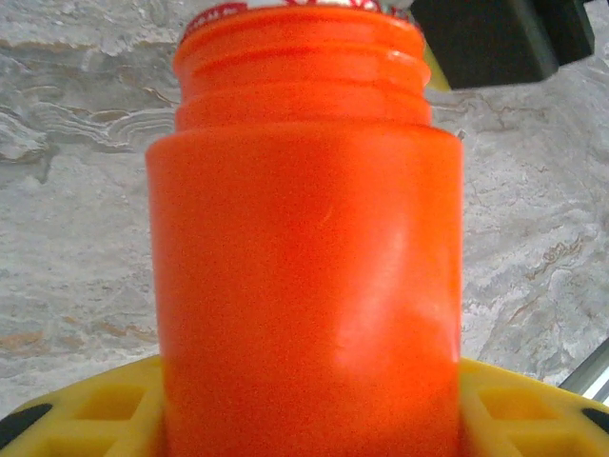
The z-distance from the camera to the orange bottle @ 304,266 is 51 millimeters.
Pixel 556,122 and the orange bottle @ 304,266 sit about 351 millimeters from each other.
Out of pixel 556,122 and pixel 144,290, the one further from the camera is pixel 556,122.
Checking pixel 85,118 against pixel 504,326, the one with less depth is pixel 85,118.
